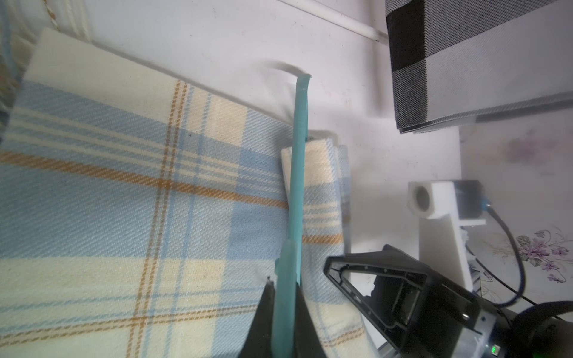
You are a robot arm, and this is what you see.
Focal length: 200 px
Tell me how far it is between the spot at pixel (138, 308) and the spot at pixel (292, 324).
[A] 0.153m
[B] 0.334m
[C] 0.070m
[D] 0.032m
A
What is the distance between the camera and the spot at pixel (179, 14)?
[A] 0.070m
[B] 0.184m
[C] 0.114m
B
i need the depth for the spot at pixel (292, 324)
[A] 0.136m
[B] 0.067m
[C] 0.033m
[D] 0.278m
B
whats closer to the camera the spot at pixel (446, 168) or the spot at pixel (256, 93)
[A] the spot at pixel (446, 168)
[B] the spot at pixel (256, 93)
B
